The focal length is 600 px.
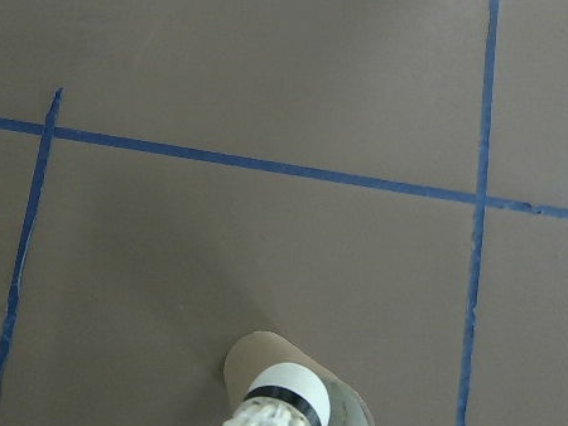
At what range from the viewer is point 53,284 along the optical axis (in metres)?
0.50

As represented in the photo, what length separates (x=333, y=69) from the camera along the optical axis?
538 millimetres

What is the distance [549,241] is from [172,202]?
0.33 metres

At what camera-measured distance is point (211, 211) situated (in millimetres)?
514

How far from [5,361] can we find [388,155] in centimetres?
36.9

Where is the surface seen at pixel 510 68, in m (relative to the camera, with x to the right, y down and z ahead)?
(0.209, -0.134, 0.552)

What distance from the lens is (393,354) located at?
0.51m

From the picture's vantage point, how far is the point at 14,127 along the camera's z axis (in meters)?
0.51

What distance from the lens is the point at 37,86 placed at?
0.52 meters

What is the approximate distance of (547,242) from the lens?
53.3 cm

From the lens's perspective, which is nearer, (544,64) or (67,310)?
(67,310)

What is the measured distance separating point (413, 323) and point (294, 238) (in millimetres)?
124

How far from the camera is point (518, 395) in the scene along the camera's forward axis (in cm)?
51.5

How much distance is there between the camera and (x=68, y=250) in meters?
0.50

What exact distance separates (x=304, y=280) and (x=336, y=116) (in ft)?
0.49

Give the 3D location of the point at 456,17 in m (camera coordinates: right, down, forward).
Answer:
(0.160, -0.182, 0.553)

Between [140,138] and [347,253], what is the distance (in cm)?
20.7

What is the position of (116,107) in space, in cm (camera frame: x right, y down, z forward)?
(-14.8, -9.3, 52.0)

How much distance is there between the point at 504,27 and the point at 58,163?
42.4 centimetres
